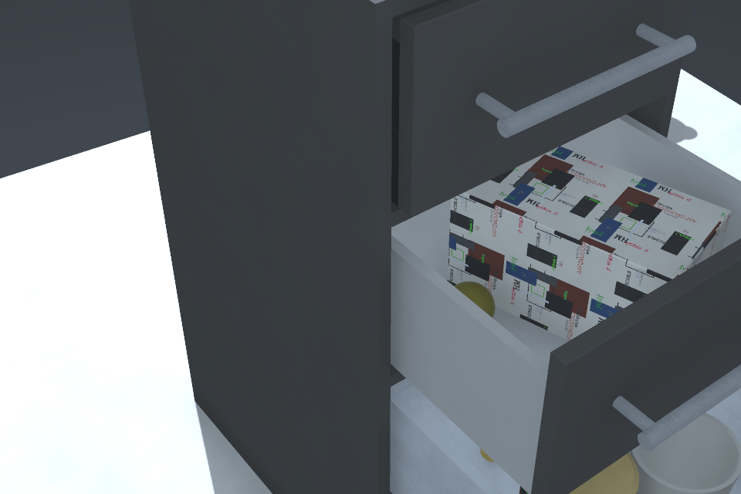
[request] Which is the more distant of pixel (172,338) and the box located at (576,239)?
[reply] pixel (172,338)
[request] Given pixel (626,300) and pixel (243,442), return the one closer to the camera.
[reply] pixel (626,300)
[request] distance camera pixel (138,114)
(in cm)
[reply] 308.8 centimetres
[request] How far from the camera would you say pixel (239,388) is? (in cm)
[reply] 96.3 centimetres
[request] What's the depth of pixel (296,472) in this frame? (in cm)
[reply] 92.9 centimetres
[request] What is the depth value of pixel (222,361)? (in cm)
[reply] 97.2 centimetres
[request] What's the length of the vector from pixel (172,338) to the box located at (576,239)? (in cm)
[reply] 59.1 centimetres
